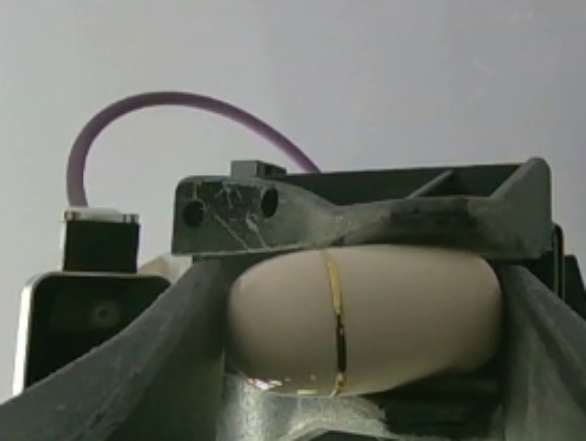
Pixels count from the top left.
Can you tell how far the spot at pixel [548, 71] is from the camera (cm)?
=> That's 72.9cm.
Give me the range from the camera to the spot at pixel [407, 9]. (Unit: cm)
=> Around 73.0cm.
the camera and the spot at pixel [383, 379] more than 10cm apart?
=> yep
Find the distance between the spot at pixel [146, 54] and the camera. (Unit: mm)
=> The spot at pixel [146, 54] sits about 779mm away.
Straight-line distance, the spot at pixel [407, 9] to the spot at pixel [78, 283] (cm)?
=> About 54.3cm apart.
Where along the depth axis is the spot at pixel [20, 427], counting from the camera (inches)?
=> It's about 3.2in away.
